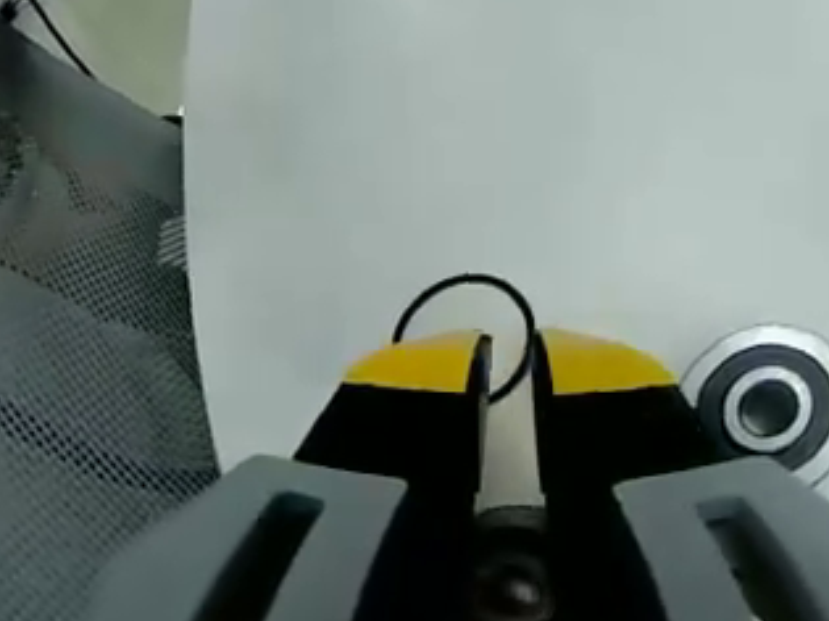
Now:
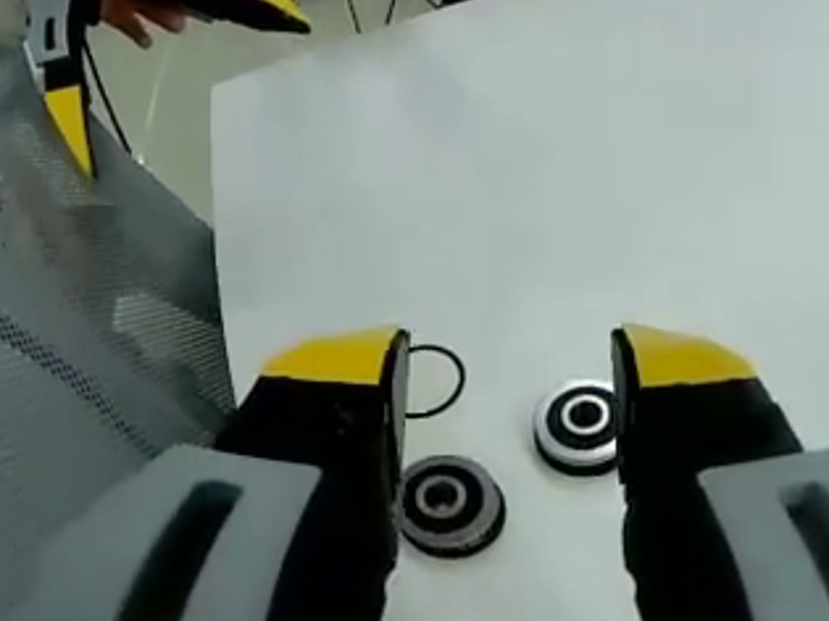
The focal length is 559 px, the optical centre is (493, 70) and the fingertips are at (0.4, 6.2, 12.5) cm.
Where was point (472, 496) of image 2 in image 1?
[546, 597]
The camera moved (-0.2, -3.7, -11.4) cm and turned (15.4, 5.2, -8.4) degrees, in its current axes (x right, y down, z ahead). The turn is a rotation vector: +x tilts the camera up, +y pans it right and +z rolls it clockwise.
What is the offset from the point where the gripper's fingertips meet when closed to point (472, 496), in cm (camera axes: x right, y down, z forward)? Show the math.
In image 1: (546, 597)
Lens distortion: too large to triangulate
Depth by eye ≈ 16.3 cm
Right of the camera ≈ -0.8 cm
Down from the camera ≈ 15.8 cm
Offset = (right, down, depth) − fingertips = (-0.8, 15.8, 16.3) − (0.4, 6.2, 12.5) = (-1.2, 9.6, 3.8) cm
If I closed now, would that point be between the fingertips? no
